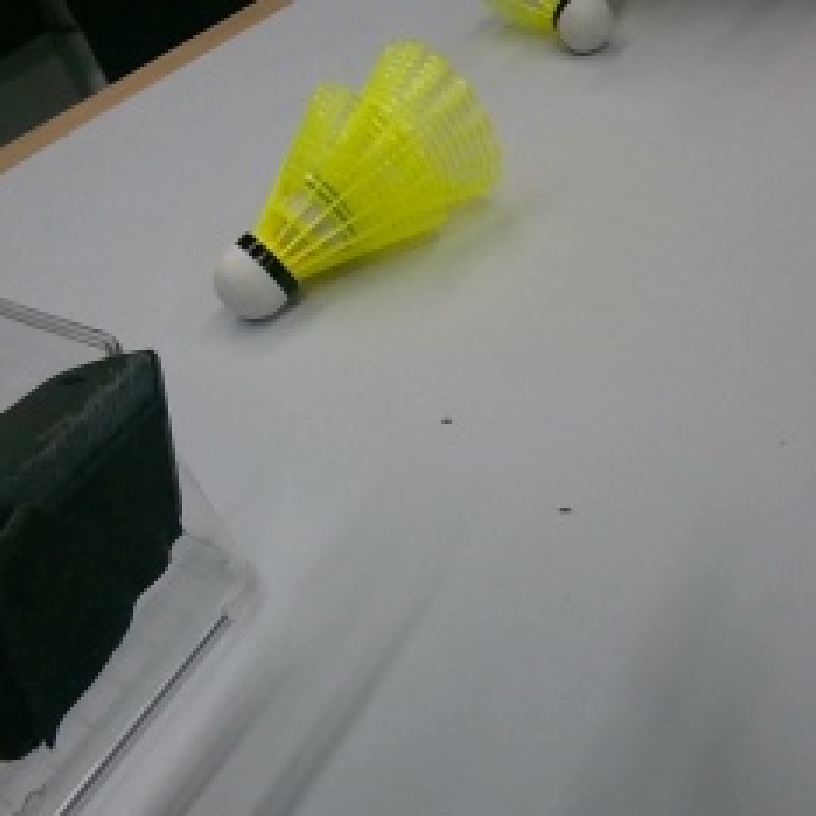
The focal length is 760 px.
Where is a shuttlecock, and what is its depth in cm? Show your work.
Position in the image: (397, 155)
Edges: (239, 239), (477, 98)
Size in pixels = sqrt((477 - 239)^2 + (239 - 98)^2) = 277 px
Physical size ≈ 9.9 cm
Depth = focal length * physical size / size in pixels = 760 * 9.9 / 277 = 27.2 cm
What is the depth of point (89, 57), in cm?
164.7
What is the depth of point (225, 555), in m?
0.202
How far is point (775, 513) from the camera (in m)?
0.182
